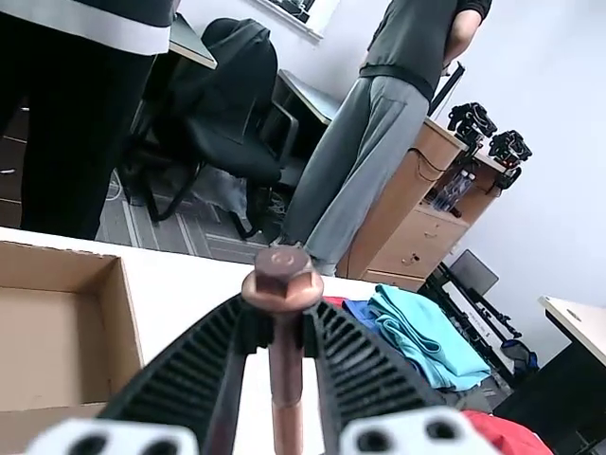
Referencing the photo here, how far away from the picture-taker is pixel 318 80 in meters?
2.628

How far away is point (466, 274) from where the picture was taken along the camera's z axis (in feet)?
9.408

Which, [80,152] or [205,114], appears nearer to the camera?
[80,152]

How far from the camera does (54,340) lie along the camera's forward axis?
1.200 feet

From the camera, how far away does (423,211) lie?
81.61 inches

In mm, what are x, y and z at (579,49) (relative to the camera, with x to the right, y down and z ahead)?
(1670, -1069, 2578)

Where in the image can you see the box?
[47,323]

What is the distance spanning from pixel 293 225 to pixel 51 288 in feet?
5.071

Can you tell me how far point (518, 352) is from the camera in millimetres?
2543

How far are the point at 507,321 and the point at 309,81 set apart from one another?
1.913 meters

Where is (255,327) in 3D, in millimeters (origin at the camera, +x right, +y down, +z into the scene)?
(-14, 29, 121)

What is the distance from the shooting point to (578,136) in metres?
2.501

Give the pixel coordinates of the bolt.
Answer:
(282, 380)

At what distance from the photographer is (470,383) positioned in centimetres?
58.9

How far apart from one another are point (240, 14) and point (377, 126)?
1156 mm

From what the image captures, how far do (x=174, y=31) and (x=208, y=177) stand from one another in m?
0.929

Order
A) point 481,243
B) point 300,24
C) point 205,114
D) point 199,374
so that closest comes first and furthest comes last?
point 199,374 < point 205,114 < point 300,24 < point 481,243

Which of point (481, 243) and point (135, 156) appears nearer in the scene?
point (135, 156)

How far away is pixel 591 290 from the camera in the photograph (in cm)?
236.2
